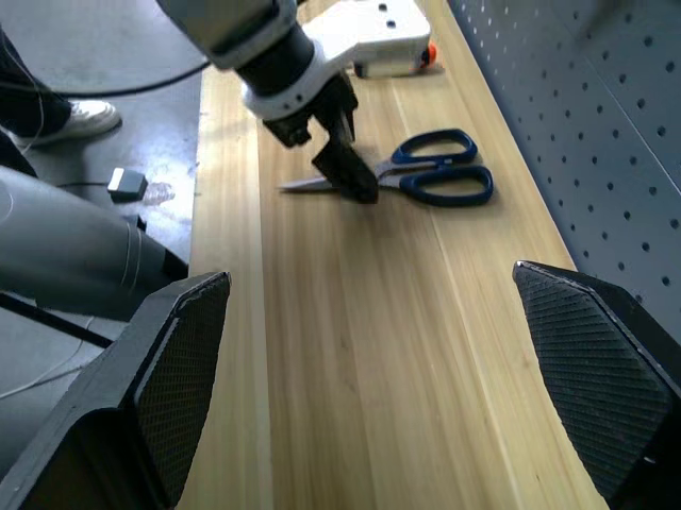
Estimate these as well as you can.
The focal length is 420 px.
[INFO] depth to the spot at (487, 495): 0.24 meters.
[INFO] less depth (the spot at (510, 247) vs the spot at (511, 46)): The spot at (510, 247).
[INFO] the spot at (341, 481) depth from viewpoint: 0.24 meters.
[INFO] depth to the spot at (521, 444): 0.26 meters.
